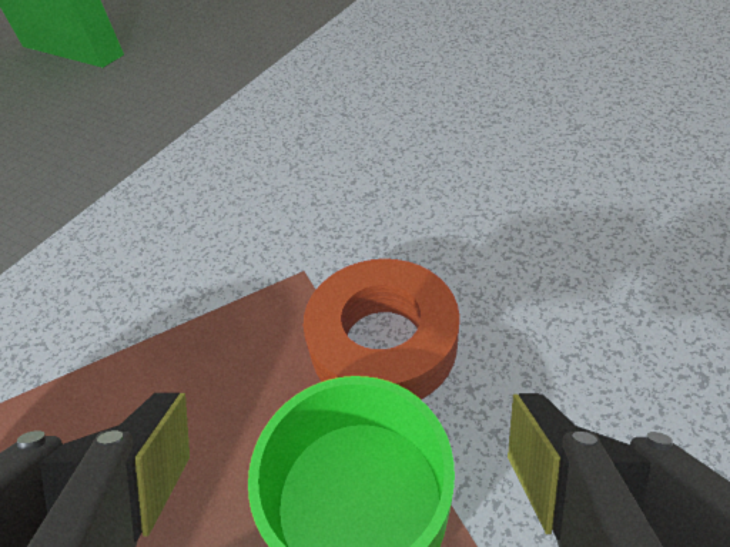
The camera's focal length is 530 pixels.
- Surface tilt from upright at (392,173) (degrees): 90
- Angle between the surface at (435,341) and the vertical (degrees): 90
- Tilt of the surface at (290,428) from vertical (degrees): 1
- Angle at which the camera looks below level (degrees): 48
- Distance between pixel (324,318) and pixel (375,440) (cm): 5
